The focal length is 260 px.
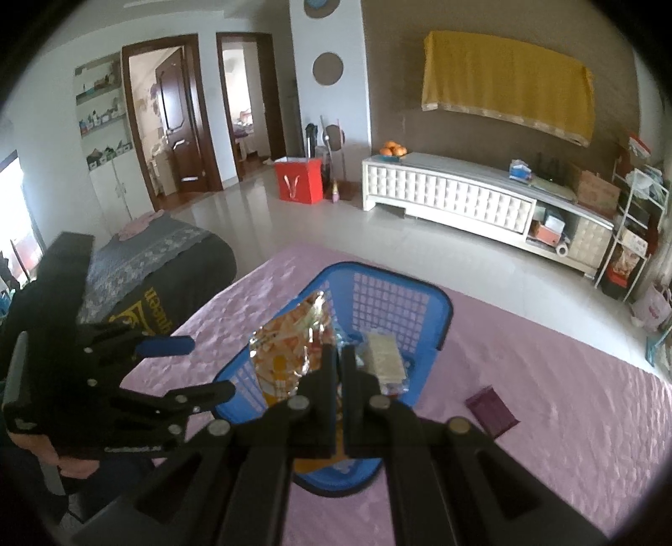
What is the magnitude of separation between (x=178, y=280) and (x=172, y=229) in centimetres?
35.6

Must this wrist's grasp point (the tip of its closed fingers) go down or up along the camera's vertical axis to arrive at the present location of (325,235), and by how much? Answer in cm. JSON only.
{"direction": "up", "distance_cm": 34.7}

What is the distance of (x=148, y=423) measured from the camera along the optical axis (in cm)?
9.2

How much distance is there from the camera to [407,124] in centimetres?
154.3

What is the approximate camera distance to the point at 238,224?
1.83m

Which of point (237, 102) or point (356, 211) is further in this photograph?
point (237, 102)

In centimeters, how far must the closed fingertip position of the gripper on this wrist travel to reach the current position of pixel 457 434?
7.7

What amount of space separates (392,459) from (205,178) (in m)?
3.20

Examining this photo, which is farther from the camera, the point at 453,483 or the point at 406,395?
the point at 406,395

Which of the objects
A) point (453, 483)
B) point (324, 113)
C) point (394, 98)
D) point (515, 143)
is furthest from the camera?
point (324, 113)

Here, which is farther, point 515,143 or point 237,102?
point 237,102

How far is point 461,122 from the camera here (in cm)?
130.7

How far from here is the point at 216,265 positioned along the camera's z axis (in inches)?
29.47

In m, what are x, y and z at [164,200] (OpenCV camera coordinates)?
(-2.393, -1.177, 2.830)

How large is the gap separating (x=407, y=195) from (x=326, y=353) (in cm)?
161.7

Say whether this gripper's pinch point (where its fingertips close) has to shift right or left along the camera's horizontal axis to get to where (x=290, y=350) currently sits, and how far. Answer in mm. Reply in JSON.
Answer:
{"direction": "left", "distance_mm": 27}

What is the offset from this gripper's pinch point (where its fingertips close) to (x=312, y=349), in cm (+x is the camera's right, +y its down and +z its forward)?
(-1.4, -0.2, 0.6)

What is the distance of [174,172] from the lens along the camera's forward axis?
278.5 cm

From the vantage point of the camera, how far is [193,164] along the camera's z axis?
248.5 cm

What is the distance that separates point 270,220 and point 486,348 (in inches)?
68.40

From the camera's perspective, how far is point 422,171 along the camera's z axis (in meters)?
1.38

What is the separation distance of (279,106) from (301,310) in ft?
11.66

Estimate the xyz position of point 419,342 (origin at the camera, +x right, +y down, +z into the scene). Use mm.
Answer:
(118, 81, 344)

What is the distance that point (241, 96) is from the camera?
3.00 meters

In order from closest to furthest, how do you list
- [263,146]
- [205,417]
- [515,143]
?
[205,417]
[515,143]
[263,146]

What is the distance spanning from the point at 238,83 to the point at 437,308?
433.9 cm

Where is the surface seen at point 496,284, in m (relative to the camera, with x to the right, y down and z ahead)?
(0.809, -0.009, 1.121)
